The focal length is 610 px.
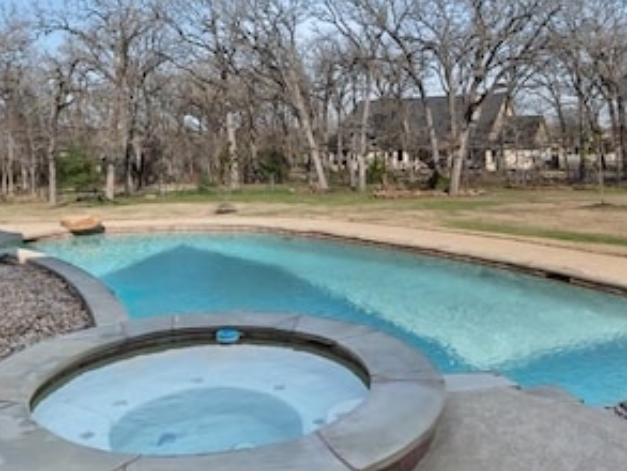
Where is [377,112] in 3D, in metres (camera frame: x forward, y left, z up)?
(28.33, -2.98, 5.85)

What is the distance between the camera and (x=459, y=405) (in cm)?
334

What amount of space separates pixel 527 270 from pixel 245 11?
17.0 metres

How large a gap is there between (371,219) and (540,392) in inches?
425

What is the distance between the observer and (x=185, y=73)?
76.7ft

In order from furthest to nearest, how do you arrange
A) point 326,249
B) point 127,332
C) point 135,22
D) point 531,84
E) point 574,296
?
point 531,84
point 135,22
point 326,249
point 574,296
point 127,332

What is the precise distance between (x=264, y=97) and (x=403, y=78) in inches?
232

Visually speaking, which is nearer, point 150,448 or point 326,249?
point 150,448

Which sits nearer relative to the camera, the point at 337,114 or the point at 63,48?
the point at 63,48

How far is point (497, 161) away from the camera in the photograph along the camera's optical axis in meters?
32.3

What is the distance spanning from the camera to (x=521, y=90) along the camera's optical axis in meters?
26.3

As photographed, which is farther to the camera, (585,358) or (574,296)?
(574,296)

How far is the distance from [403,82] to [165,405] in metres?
23.6

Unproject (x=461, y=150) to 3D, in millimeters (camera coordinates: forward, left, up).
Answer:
(22242, -5342, 3154)

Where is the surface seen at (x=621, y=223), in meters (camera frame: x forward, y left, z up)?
(12.91, -6.33, 0.31)

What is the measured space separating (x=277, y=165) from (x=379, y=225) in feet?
49.9

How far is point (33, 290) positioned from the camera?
6.67 meters

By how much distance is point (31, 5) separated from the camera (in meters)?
21.4

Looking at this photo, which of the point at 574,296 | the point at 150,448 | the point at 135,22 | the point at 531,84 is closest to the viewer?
the point at 150,448

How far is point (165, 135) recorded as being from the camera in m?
25.3

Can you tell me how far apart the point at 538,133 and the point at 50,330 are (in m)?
35.2

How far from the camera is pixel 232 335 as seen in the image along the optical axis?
14.5 feet

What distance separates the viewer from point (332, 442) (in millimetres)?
2678
